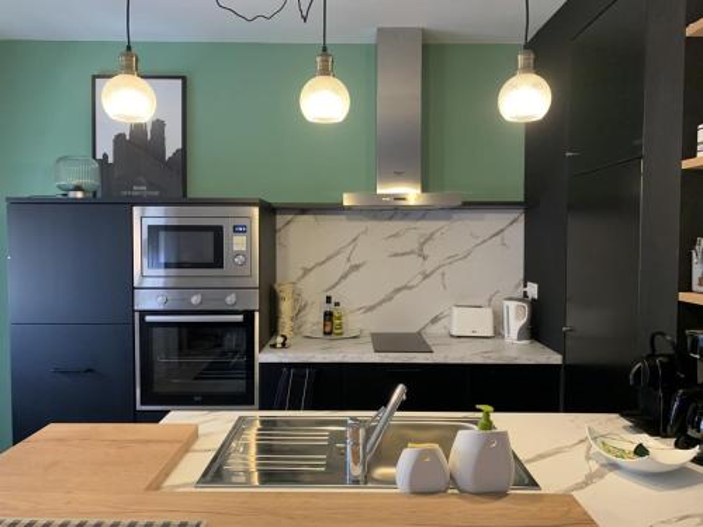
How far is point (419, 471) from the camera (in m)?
1.275
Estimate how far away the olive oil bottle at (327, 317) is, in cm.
336.5
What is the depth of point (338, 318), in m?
3.400
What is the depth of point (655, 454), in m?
1.425
